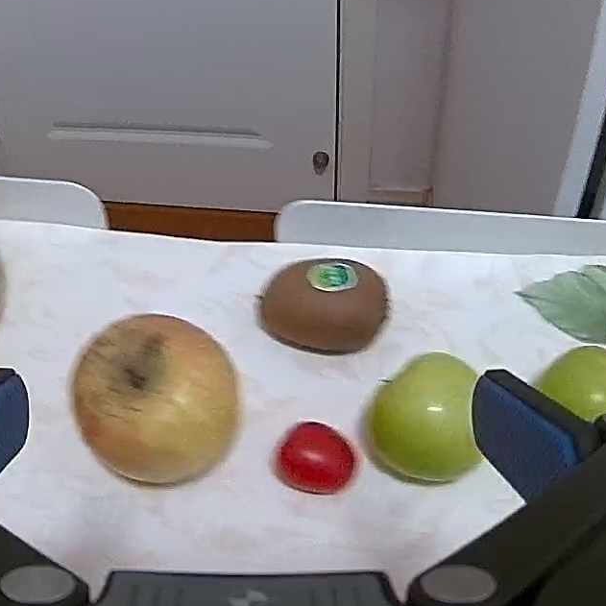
**Question:** Shove the green apple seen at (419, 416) toward the kiwi: does it go left or right in this picture?
**Answer:** left

**Question:** When the wrist drifts left in the image from above the kiwi, is it going toward or away from the green apple?
**Answer:** away from

